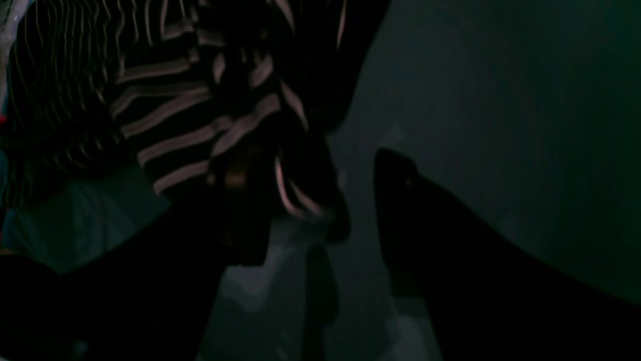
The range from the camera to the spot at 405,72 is 15.0 centimetres.
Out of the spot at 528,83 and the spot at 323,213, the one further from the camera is the spot at 323,213.
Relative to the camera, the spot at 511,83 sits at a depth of 12.8 centimetres.
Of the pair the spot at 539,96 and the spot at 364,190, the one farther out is the spot at 364,190.
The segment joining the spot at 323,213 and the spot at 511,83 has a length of 11.7 centimetres.
